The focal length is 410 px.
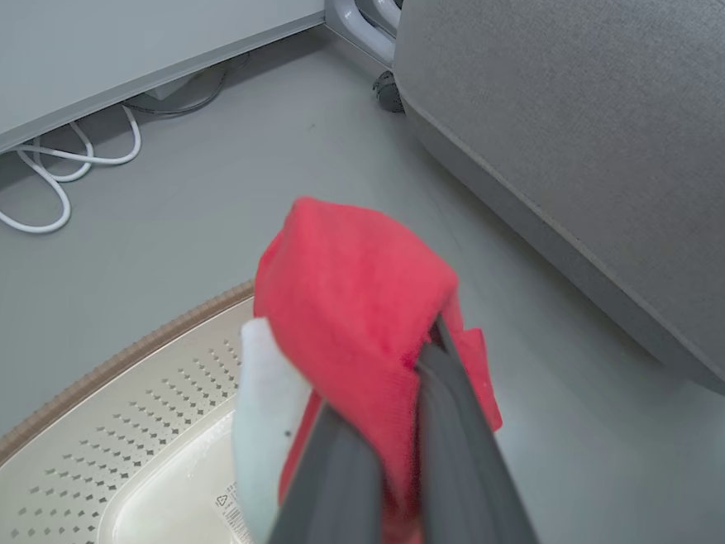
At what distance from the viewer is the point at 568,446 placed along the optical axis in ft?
1.330

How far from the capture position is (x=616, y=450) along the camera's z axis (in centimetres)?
40.3

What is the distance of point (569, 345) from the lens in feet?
1.504

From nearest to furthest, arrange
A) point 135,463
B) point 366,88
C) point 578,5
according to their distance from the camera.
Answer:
point 578,5 < point 135,463 < point 366,88

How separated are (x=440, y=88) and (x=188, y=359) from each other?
350 millimetres

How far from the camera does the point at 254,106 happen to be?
0.622m

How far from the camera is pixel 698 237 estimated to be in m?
0.274

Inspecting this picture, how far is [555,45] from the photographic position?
295 mm

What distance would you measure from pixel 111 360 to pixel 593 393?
456mm

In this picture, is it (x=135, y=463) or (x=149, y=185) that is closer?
(x=135, y=463)

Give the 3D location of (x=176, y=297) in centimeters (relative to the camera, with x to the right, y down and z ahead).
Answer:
(-20.4, 2.7, 46.9)

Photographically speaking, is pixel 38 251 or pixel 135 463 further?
pixel 38 251

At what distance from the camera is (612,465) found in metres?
0.396

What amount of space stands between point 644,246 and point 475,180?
0.201 meters

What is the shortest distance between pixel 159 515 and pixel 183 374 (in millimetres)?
138

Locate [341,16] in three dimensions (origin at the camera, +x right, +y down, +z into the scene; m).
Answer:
(-0.032, -0.394, 0.615)

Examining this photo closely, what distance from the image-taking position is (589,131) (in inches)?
11.98
